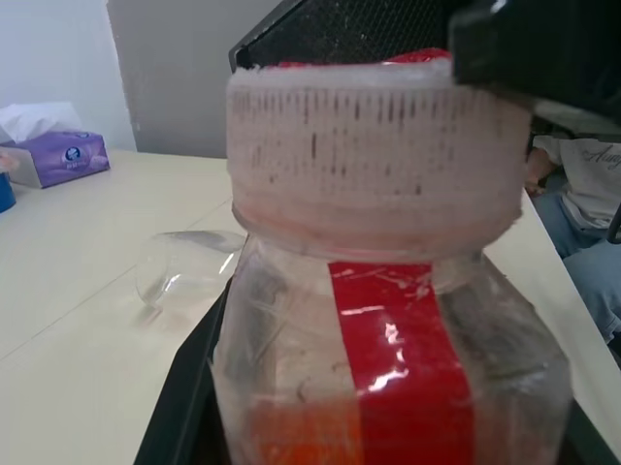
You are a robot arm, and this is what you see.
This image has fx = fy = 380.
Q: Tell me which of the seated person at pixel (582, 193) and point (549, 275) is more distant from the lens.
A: The seated person at pixel (582, 193) is the farther one.
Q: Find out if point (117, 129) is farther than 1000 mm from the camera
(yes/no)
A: No.
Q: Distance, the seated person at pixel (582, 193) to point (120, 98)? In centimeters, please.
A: approx 109.6 cm
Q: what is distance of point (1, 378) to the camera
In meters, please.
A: Roughly 0.243 m.
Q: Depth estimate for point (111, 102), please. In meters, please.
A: 0.775 m or so.
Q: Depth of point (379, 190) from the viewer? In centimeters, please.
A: About 6.1 cm.
